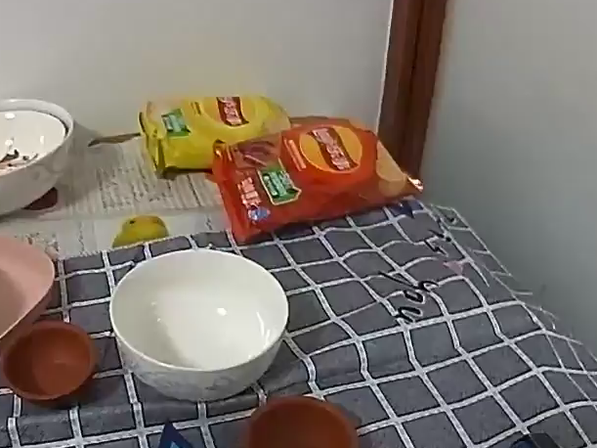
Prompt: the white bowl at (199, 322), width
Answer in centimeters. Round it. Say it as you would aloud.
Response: twelve centimetres

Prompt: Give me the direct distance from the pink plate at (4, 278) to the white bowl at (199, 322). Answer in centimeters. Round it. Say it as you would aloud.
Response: nineteen centimetres

